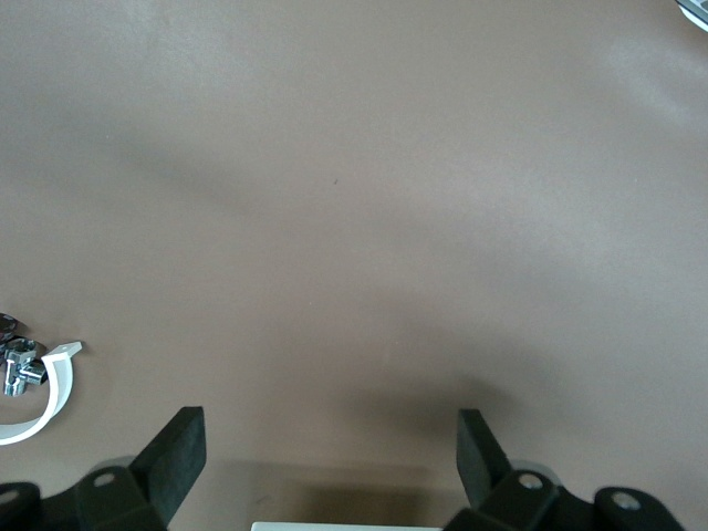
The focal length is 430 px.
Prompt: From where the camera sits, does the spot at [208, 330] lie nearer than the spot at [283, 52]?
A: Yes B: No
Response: B

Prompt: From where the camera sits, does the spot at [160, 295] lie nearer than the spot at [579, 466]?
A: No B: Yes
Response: B

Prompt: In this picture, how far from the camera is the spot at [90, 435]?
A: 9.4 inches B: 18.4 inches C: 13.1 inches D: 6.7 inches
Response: B

